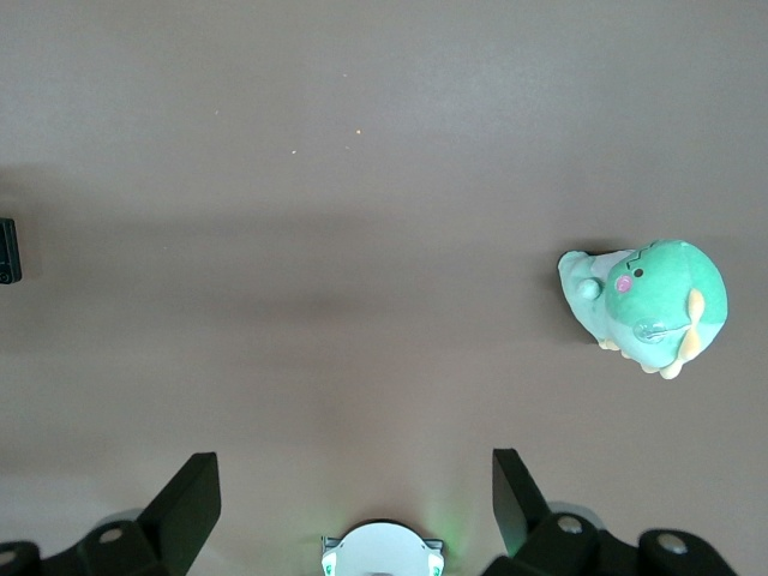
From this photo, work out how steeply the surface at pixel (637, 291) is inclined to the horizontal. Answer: roughly 55 degrees
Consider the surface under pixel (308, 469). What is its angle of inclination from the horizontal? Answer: roughly 0 degrees
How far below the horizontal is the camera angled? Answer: roughly 73 degrees
